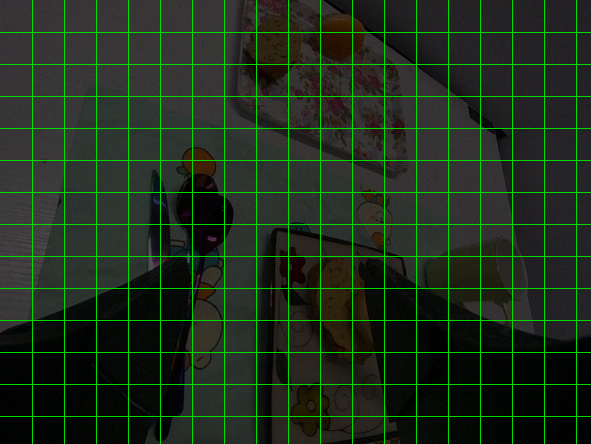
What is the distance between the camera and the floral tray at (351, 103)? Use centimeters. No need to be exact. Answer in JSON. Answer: {"estimate_cm": 54}
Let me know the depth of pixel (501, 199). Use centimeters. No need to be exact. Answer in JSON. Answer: {"estimate_cm": 77}
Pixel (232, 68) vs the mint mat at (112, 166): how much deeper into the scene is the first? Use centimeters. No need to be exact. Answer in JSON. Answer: {"estimate_cm": 11}
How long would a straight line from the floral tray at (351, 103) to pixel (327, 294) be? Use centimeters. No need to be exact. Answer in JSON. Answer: {"estimate_cm": 30}
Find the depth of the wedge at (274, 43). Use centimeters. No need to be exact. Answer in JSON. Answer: {"estimate_cm": 43}
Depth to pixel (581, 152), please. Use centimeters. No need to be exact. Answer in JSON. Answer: {"estimate_cm": 75}
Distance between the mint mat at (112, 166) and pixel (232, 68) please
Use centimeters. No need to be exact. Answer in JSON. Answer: {"estimate_cm": 19}
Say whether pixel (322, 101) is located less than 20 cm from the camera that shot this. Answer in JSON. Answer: {"estimate": false}
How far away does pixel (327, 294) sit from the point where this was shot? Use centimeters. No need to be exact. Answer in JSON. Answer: {"estimate_cm": 37}
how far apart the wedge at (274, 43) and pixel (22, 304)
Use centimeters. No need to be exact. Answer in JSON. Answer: {"estimate_cm": 37}
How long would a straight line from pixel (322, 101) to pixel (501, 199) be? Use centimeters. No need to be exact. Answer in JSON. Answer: {"estimate_cm": 51}
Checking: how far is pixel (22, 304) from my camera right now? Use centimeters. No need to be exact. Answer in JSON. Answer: {"estimate_cm": 25}
